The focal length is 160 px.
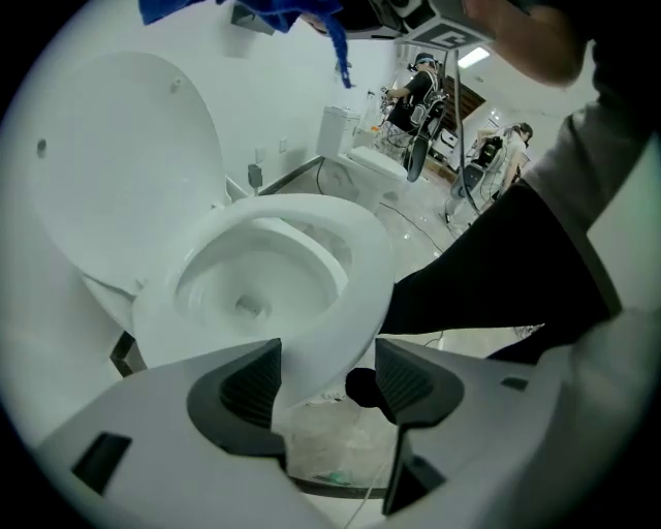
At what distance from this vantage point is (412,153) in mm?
1137

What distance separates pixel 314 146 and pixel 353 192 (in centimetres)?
68.4

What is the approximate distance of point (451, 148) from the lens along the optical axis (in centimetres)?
315.6

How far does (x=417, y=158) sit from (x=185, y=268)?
1766mm

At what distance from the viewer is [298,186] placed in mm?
1271

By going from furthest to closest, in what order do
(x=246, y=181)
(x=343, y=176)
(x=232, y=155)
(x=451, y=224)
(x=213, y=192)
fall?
(x=451, y=224) → (x=343, y=176) → (x=246, y=181) → (x=232, y=155) → (x=213, y=192)

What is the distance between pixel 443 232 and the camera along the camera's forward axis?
148.0 centimetres

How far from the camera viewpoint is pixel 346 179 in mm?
1113

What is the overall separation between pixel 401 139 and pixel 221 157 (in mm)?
1511

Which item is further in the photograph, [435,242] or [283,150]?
[435,242]

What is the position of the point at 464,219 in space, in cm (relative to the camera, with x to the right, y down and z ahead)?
(160.7, -54.2, 149.3)

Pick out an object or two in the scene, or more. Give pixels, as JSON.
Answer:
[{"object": "seat", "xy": [355, 258]}]

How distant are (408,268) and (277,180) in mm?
1195

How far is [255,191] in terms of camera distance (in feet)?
2.267

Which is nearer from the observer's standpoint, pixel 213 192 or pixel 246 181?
pixel 213 192

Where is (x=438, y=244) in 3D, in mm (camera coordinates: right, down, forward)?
(1051, -198, 1332)

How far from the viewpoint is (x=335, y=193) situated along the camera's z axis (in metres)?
1.210

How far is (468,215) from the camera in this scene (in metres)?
1.433
